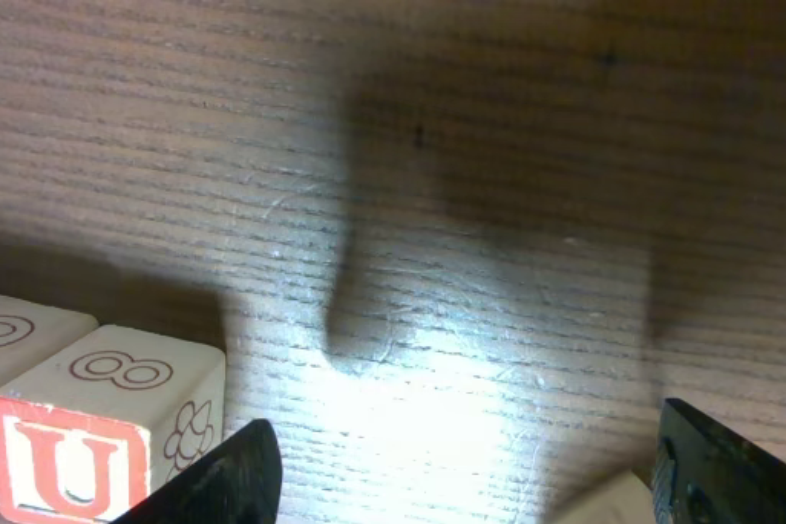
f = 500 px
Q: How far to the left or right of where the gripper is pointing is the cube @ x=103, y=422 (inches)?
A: Left: 2.5 inches.
